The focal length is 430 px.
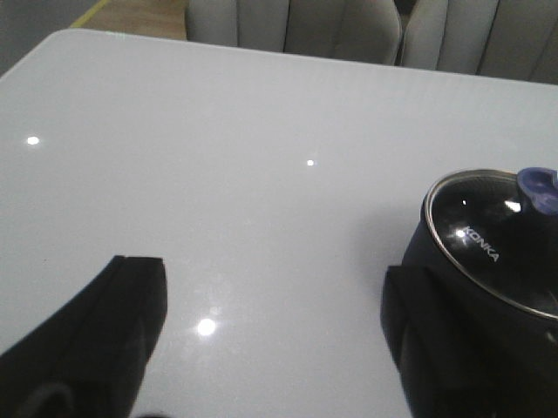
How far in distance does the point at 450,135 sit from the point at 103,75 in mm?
526

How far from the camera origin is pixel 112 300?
90 millimetres

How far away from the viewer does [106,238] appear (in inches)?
16.58

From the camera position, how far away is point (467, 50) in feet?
3.378

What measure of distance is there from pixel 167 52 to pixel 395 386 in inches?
24.41

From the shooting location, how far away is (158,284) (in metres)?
0.102

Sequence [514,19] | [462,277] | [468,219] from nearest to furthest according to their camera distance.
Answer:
1. [462,277]
2. [468,219]
3. [514,19]

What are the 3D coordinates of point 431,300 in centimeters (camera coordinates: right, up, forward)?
(3.3, -2.4, 9.3)

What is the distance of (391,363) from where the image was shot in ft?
1.177

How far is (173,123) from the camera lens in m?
0.582

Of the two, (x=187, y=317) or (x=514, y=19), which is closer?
(x=187, y=317)

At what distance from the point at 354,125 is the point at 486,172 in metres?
0.239

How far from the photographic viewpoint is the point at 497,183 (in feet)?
1.362

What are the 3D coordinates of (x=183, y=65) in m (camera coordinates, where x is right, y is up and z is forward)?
(-0.157, 0.206, 0.706)

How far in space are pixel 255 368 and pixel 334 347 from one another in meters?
0.069

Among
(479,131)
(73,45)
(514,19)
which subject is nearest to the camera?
(479,131)

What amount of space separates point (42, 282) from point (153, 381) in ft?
0.455

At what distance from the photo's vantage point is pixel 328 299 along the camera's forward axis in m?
0.399

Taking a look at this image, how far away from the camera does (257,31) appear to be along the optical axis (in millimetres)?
984

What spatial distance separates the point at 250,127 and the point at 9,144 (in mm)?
292

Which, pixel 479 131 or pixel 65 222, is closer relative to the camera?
pixel 65 222

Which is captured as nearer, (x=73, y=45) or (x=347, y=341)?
(x=347, y=341)

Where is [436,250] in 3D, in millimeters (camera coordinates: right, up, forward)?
(124, -47, 341)
